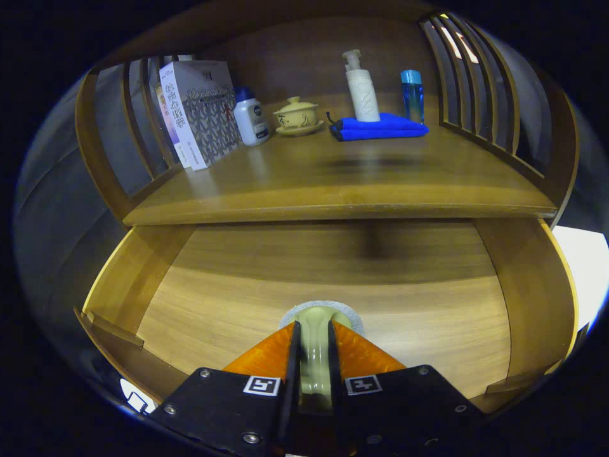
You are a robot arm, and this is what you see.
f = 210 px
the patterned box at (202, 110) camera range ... 10 inches.
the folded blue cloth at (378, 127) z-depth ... 10 inches.
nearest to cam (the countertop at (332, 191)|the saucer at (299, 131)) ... The countertop.
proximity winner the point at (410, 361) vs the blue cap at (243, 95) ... The point at (410, 361).
